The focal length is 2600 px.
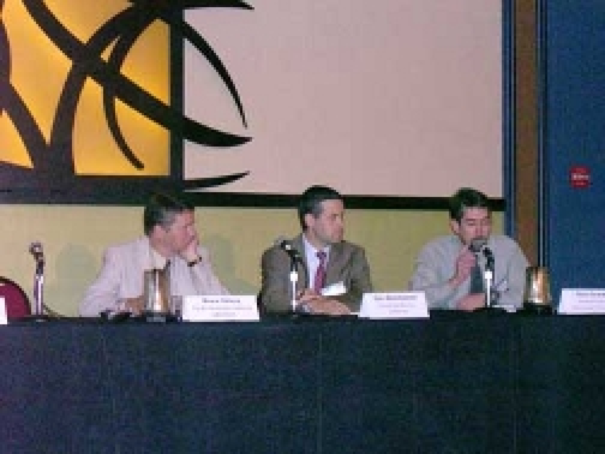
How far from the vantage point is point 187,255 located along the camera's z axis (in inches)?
391

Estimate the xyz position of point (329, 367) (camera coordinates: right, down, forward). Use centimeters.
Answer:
(8, 43, 785)

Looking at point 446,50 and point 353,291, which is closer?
point 353,291

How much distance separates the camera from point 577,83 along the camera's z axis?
524 inches

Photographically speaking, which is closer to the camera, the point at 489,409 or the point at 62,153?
the point at 489,409

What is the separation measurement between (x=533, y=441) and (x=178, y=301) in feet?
4.43

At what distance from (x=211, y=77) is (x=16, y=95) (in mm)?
1171

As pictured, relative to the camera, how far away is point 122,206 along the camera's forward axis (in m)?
11.6

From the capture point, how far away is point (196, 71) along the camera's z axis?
38.9 ft

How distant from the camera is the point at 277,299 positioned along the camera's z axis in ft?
32.4

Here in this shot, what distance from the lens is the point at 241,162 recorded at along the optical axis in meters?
12.0

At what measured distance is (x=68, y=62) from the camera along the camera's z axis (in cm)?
1128

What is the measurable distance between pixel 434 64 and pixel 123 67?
2.07 meters

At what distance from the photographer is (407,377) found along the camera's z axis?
802 cm

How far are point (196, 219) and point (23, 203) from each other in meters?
1.01

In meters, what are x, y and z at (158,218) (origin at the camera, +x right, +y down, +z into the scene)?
(-0.54, -0.03, 9.84)

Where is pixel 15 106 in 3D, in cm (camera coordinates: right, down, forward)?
(-123, -51, 1107)

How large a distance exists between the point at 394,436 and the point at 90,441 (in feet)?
3.64

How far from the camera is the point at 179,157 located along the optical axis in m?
11.7

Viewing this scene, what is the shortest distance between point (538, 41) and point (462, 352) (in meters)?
5.25

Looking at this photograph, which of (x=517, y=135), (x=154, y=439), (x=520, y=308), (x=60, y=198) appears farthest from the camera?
(x=517, y=135)

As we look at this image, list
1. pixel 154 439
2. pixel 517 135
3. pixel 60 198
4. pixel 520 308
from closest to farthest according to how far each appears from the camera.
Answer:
pixel 154 439, pixel 520 308, pixel 60 198, pixel 517 135

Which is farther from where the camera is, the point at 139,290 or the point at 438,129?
the point at 438,129
